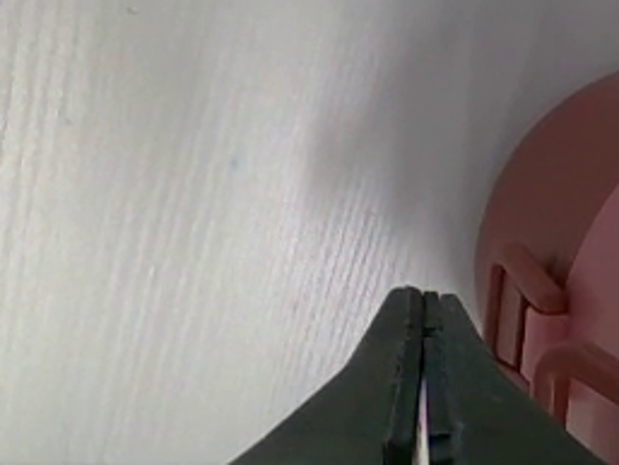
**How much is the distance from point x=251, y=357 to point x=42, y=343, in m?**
It's about 0.068 m.

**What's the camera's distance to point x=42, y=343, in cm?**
Approximately 32.5 cm.

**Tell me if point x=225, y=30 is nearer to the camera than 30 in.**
Yes

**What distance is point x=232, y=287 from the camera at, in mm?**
The depth is 327 mm.

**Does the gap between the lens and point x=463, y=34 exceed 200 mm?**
Yes

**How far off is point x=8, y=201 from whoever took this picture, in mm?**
That's 313 mm.

